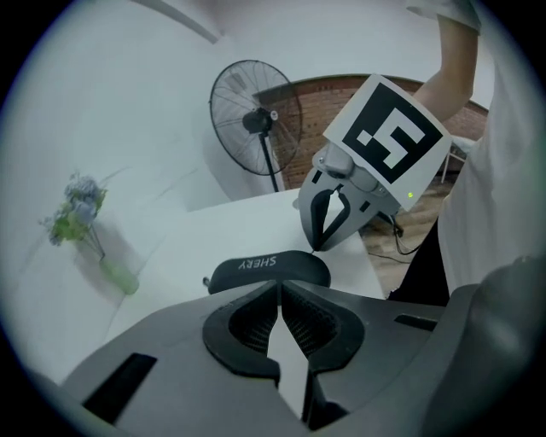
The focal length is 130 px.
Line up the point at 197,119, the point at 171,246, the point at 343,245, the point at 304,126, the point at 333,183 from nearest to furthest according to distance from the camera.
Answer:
the point at 333,183, the point at 343,245, the point at 171,246, the point at 197,119, the point at 304,126

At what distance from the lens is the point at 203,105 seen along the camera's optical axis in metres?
0.605

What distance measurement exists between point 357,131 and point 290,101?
1.178 metres

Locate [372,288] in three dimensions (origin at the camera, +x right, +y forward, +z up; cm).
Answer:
(12.3, 13.1, -9.1)

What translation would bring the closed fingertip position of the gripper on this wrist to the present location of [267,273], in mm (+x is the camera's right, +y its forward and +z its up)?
(-18, 24, -8)

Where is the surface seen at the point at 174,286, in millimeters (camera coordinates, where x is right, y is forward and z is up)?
(-221, 218, -151)

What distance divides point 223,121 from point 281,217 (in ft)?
2.033

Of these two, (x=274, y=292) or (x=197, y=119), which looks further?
(x=197, y=119)

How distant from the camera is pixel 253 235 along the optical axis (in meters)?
0.284

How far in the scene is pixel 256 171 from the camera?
0.789 metres

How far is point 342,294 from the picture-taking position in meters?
0.073

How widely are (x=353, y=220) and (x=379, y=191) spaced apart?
4.5cm

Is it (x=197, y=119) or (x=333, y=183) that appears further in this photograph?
(x=197, y=119)

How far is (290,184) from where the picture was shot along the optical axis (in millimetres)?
1810

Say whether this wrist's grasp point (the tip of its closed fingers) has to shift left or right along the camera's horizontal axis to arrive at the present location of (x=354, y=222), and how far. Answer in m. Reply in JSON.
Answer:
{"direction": "right", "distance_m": 0.081}

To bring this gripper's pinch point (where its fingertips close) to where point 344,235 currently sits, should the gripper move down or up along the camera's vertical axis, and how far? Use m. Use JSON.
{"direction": "up", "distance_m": 0.030}

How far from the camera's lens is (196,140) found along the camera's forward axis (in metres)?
0.579

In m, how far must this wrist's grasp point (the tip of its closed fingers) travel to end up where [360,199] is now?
0.107

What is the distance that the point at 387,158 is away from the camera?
65mm

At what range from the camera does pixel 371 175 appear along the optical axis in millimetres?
93

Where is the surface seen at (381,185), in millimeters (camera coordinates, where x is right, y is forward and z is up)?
(93, 94, 28)

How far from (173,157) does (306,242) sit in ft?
2.082

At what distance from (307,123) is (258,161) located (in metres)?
0.965

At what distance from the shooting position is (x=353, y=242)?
0.638 feet

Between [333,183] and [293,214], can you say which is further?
[293,214]

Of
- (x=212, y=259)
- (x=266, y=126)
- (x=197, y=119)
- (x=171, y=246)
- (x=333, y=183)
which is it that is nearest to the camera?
(x=333, y=183)

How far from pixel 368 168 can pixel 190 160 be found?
2.370ft
